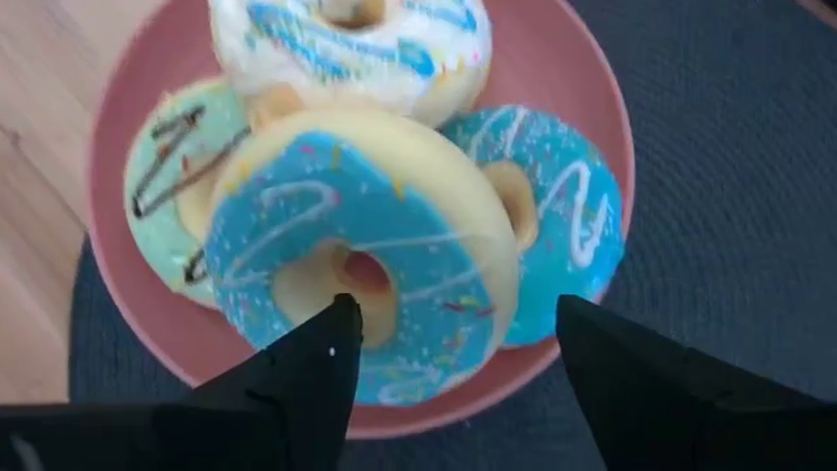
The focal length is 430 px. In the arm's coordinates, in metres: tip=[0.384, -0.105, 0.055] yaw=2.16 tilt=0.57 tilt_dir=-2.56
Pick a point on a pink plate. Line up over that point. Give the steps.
Pink plate: pixel (590, 90)
Going straight down, the gripper lands at: (461, 309)
Offset right in the image ~ 0.055 m
Offset up in the image ~ 0.086 m
Image right, in the arm's axes = (cos(yaw), sin(yaw)) = (cos(2.16), sin(2.16)) = (-0.556, 0.831)
Image up, in the arm's axes = (-sin(yaw), cos(yaw)) = (-0.831, -0.556)
Move = offset right * image right + offset up * image up = 0.055 * (-0.556, 0.831) + 0.086 * (-0.831, -0.556) = (-0.102, -0.002) m
Goal = tip + move = (0.384, -0.105) + (-0.102, -0.002) = (0.282, -0.107) m
Length of the move = sqrt((-0.102)**2 + (-0.002)**2) = 0.102 m
Lined up to begin with (within 0.02 m)? 0.102 >= 0.02, so no
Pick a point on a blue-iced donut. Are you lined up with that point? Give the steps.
Blue-iced donut: pixel (360, 262)
Going straight down, the gripper lands at: (461, 309)
Offset right in the image ~ -0.024 m
Offset up in the image ~ 0.010 m
Image right, in the arm's axes = (cos(yaw), sin(yaw)) = (cos(2.16), sin(2.16)) = (-0.556, 0.831)
Image up, in the arm's axes = (-sin(yaw), cos(yaw)) = (-0.831, -0.556)
Move = offset right * image right + offset up * image up = -0.024 * (-0.556, 0.831) + 0.010 * (-0.831, -0.556) = (0.005, -0.026) m
Goal = tip + move = (0.384, -0.105) + (0.005, -0.026) = (0.389, -0.131) m
Length of the move = sqrt(0.005**2 + (-0.026)**2) = 0.026 m
Lined up (within 0.02 m)? 0.026 >= 0.02, so no
